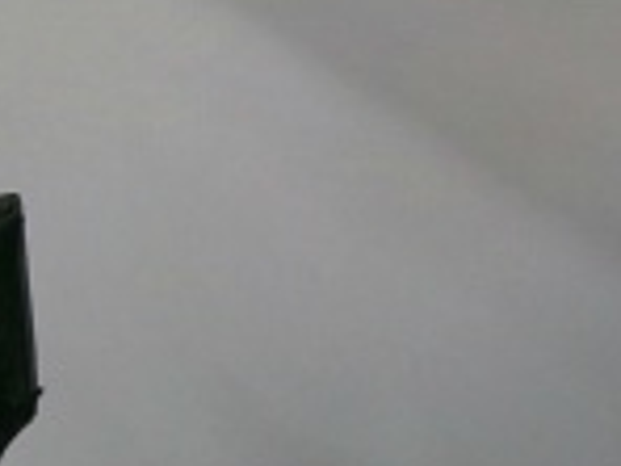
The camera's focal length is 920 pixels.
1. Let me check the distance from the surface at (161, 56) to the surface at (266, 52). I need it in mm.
27 mm
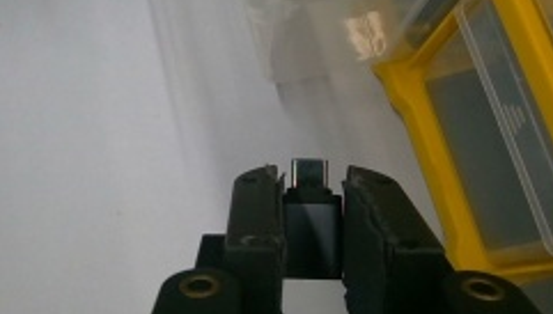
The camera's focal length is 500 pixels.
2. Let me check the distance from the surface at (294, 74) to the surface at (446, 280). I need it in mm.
214 mm
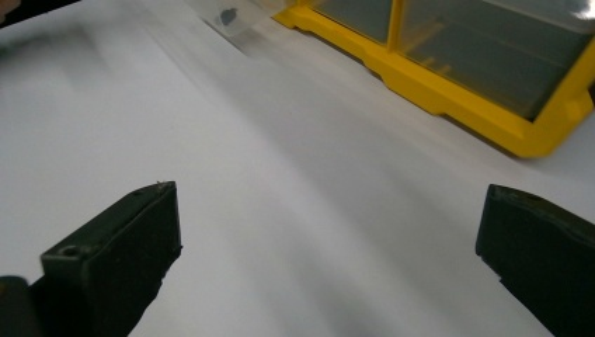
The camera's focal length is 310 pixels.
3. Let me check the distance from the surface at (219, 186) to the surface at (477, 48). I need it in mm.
199 mm
